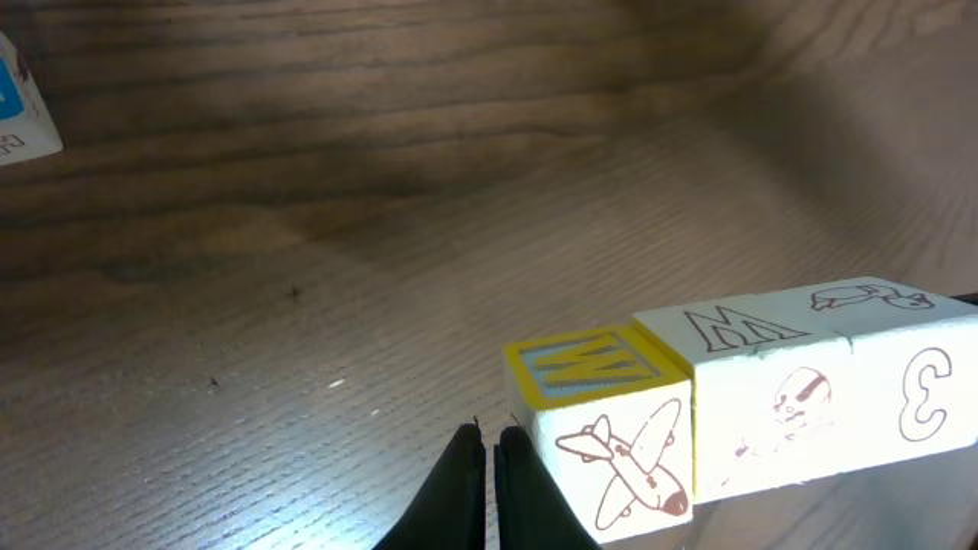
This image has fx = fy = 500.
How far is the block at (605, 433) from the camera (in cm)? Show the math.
Physical size ≈ 2.8 cm
Endpoints: (535, 447), (689, 418)
Size in pixels = √((689 - 535)² + (447 - 418)²) = 157 px
Depth = focal length · physical size / size in pixels = 500 · 2.8 / 157 = 8.9 cm
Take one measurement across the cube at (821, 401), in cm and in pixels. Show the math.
Physical size ≈ 3.9 cm
Endpoints: (800, 288), (835, 472)
Size in pixels = √((835 - 800)² + (472 - 288)²) = 187 px
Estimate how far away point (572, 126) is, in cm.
23.5
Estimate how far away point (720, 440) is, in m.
0.088
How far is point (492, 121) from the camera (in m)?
0.215
